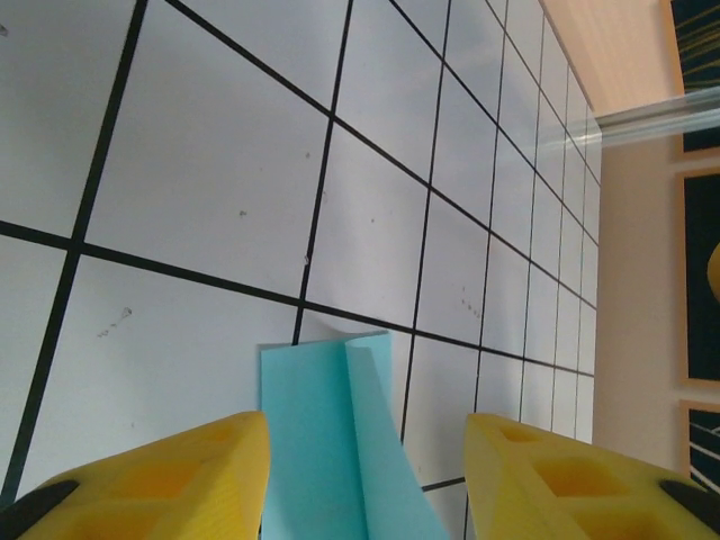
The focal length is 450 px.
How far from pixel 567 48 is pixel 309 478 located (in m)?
0.65

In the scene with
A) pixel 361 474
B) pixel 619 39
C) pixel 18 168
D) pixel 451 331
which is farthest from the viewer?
pixel 619 39

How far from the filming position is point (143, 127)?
0.16 metres

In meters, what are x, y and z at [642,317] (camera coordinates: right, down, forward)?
(0.438, 0.069, 0.678)

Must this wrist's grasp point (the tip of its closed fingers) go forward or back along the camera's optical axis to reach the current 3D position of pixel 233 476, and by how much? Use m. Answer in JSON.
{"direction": "back", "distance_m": 0.024}

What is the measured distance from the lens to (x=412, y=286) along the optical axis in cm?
28.7

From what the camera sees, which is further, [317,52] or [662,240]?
[662,240]

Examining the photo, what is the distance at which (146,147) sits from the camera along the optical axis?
0.522 feet

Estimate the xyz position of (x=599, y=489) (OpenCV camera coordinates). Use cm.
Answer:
(3.9, 3.5, 7.1)

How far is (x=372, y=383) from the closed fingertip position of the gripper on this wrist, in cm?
14.9

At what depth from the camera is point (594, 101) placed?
71.6 centimetres

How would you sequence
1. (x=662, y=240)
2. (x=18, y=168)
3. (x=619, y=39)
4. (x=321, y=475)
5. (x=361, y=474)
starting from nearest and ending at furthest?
(x=18, y=168) → (x=321, y=475) → (x=361, y=474) → (x=619, y=39) → (x=662, y=240)

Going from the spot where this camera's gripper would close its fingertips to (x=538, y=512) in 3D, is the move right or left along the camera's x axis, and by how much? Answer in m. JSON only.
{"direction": "right", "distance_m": 0.022}

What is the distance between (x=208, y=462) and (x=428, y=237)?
250mm

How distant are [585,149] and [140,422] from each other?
2.224ft

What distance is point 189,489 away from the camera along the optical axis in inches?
2.48

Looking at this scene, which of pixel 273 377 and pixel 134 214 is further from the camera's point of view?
pixel 273 377

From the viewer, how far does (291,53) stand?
213mm

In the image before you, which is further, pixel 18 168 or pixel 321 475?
pixel 321 475

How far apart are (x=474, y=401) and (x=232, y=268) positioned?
9.56 inches

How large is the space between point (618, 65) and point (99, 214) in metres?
0.72

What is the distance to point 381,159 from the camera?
26.6 cm

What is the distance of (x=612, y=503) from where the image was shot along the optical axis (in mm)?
59

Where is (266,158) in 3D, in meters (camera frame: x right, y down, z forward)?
(-0.041, -0.051, 0.200)

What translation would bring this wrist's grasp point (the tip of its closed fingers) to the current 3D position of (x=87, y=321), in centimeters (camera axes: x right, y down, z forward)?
(-8.9, -1.8, 4.9)

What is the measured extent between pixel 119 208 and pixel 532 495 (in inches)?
5.86

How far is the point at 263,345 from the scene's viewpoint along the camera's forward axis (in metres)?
0.20
